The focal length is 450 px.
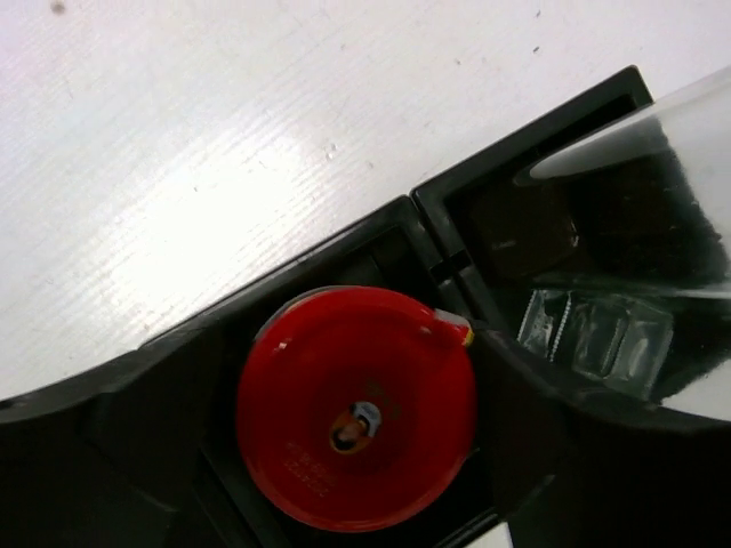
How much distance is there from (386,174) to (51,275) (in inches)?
7.34

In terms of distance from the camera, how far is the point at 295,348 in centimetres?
11.3

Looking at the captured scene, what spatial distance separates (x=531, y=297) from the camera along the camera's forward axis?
268mm

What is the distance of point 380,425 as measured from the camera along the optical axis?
0.383 ft

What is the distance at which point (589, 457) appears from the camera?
0.069 meters

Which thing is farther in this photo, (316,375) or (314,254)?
(314,254)

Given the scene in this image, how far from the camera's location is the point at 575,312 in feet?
0.856

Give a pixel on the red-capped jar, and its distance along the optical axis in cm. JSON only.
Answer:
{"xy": [356, 409], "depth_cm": 11.6}

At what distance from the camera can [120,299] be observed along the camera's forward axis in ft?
0.772

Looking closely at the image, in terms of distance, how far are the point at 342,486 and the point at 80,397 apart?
67 mm

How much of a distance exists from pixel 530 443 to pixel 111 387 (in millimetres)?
85

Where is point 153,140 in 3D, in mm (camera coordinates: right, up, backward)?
(-108, 73, -236)

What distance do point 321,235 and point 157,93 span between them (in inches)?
4.53

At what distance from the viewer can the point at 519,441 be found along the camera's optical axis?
0.324ft

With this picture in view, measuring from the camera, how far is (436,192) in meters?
0.180

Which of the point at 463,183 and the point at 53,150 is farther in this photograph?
the point at 53,150

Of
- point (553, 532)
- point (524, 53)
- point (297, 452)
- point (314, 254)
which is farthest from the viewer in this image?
point (524, 53)

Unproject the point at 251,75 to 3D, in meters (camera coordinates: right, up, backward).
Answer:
(-0.057, 0.111, -0.244)
